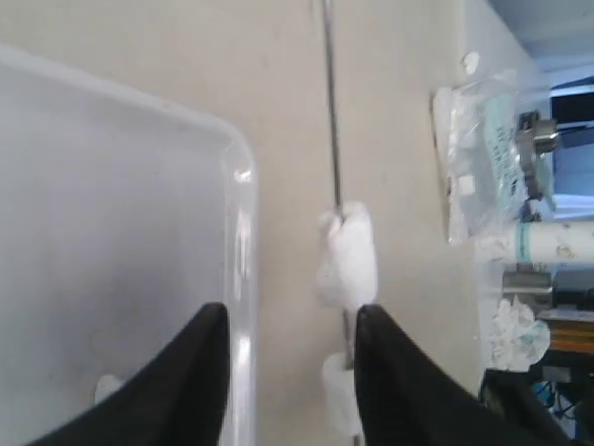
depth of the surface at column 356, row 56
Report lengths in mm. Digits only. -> 445
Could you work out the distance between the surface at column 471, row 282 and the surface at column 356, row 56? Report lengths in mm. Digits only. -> 454
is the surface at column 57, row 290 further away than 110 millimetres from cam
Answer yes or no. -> Yes
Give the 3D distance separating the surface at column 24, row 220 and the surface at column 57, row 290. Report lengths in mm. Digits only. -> 29
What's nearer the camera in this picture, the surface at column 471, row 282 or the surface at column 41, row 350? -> surface at column 41, row 350
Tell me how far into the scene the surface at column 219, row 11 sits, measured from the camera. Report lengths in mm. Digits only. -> 283
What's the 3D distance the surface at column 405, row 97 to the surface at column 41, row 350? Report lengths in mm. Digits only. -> 464
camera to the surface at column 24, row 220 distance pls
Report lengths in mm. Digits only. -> 180
